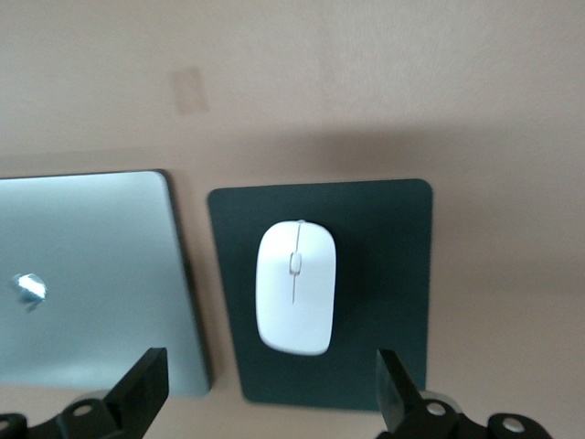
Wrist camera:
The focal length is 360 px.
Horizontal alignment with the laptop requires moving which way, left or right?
left
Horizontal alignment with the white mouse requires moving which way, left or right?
right
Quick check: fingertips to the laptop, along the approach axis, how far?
13.4 centimetres
